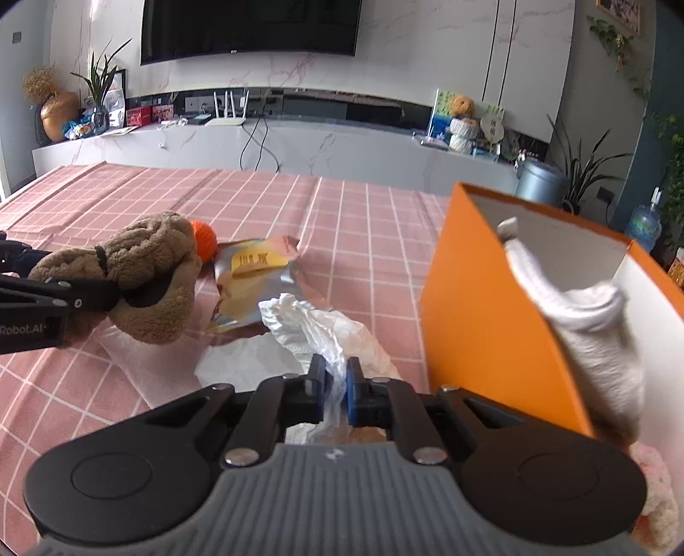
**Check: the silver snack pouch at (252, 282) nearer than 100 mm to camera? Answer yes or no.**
no

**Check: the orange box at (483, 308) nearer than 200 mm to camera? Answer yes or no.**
yes

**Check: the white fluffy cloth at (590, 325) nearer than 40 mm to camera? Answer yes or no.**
no

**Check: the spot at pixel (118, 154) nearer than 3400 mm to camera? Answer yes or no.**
yes

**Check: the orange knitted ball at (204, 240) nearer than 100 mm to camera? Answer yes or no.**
no

